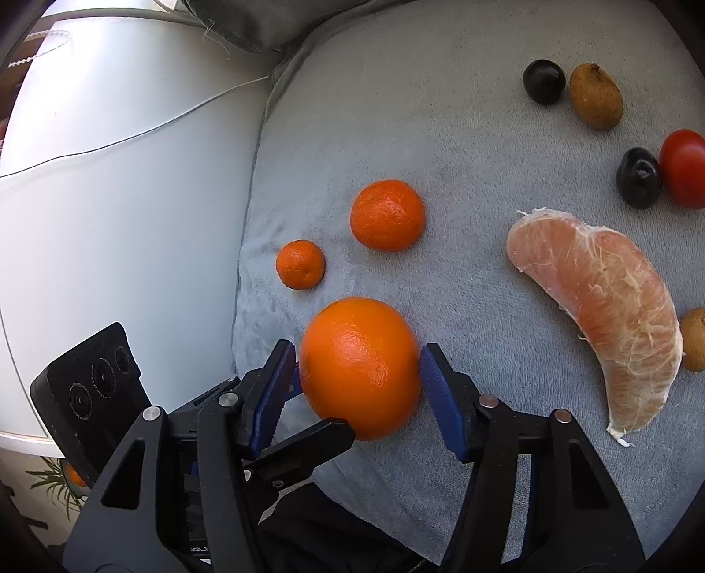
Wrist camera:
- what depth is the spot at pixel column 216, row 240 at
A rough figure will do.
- 32 cm
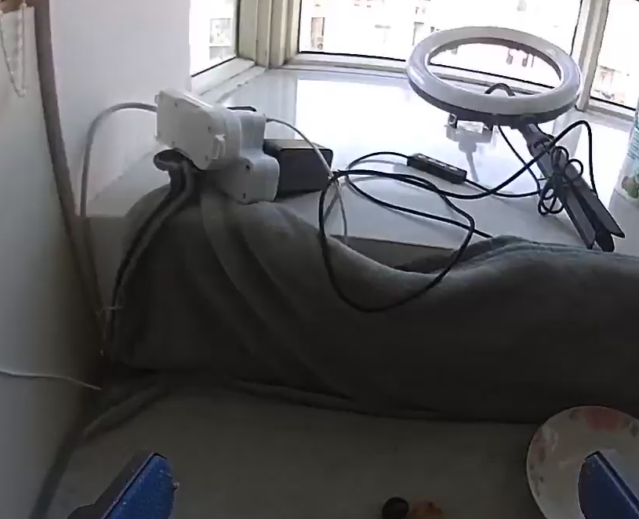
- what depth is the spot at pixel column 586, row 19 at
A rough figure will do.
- 88 cm
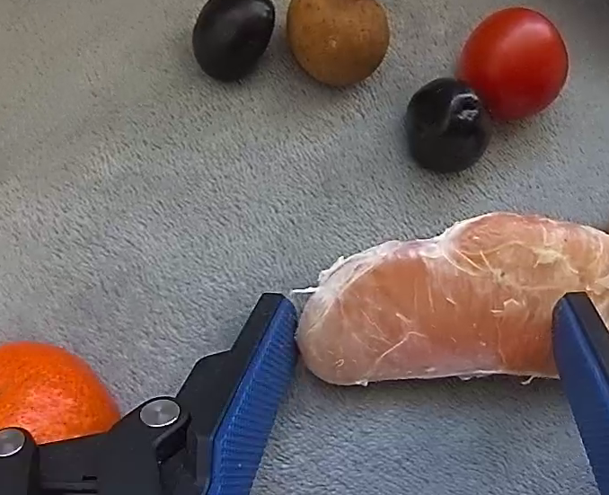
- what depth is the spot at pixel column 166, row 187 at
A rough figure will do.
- 13 cm
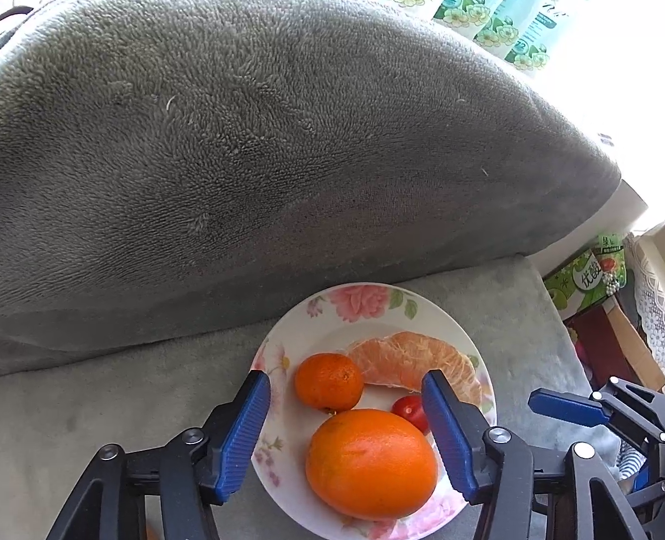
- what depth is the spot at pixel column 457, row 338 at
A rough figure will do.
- 22 cm
